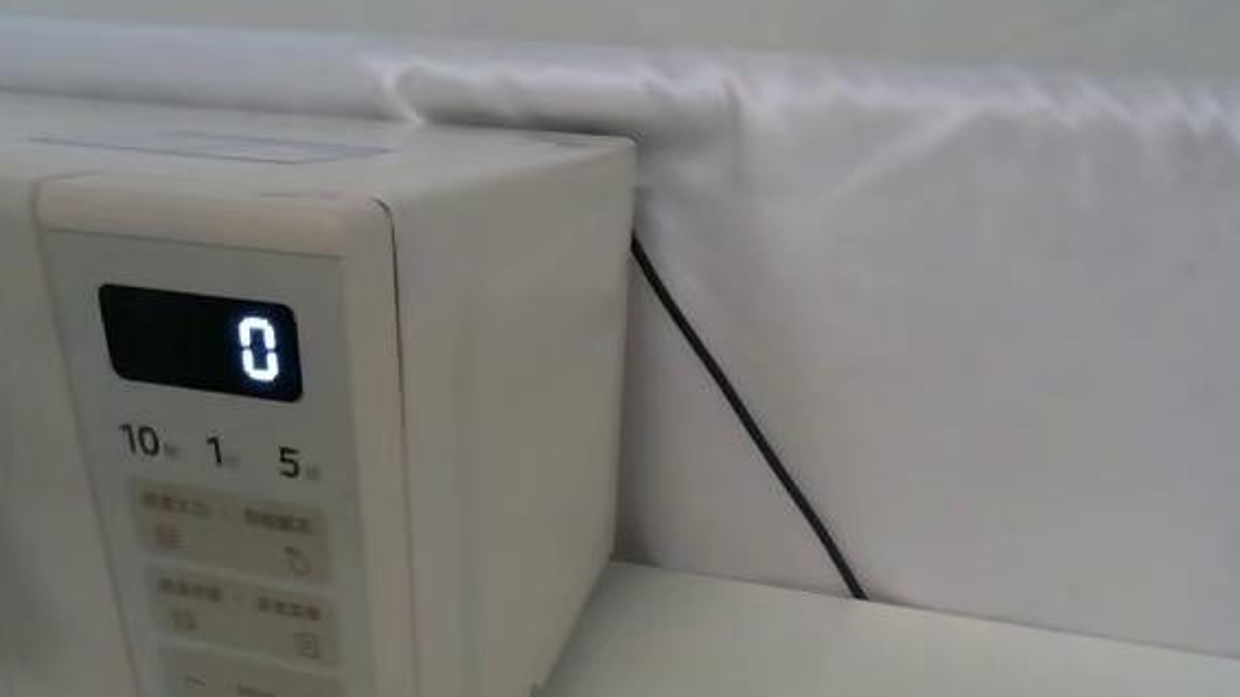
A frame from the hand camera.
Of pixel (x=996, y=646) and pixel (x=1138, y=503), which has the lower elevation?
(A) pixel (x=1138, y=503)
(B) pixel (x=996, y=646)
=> (B) pixel (x=996, y=646)
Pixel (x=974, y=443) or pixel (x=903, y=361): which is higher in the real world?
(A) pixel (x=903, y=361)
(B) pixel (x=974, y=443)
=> (A) pixel (x=903, y=361)
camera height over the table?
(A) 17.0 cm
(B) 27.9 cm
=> (B) 27.9 cm
